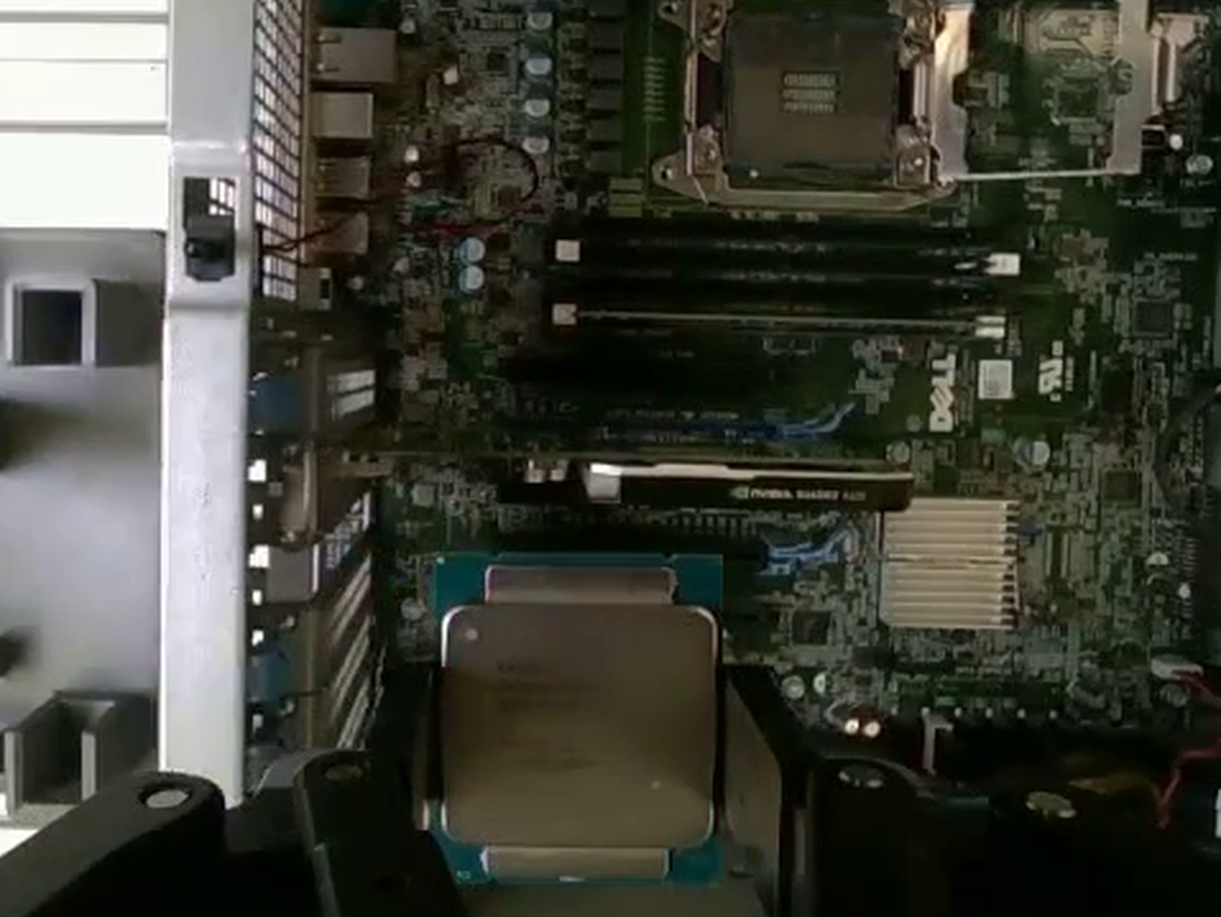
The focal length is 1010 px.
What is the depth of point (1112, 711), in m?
0.348
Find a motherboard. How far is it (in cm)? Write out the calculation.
Pixel: (772, 228)
Edges: (335, 270), (1211, 284)
Span in the image = sqrt((1211 - 335)**2 + (284 - 270)**2) = 876 px
True span ~ 30.0 cm
Depth = focal length * true span / span in the image = 1010 * 30.0 / 876 = 34.6 cm
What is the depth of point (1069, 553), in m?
0.349
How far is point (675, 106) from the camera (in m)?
0.341
